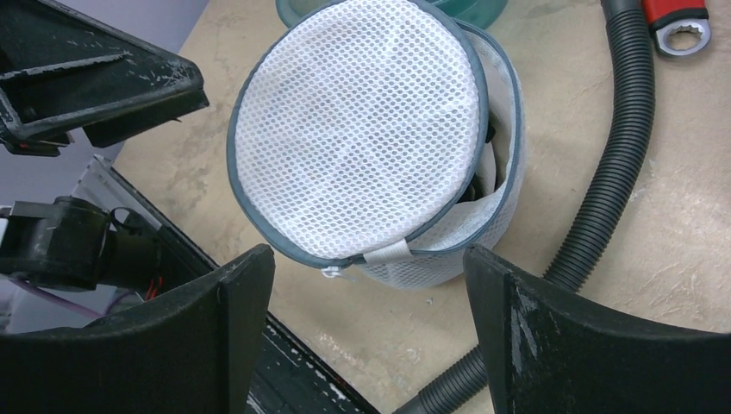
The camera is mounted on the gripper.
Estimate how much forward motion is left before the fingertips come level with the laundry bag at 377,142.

9.0 cm.

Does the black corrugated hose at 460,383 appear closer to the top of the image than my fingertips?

Nope.

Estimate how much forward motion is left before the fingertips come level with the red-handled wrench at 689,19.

19.0 cm.

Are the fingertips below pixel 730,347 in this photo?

Nope.

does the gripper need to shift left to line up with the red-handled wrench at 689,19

Nope.

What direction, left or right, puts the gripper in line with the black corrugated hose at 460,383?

Right.

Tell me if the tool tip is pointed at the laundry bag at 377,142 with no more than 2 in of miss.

Yep.

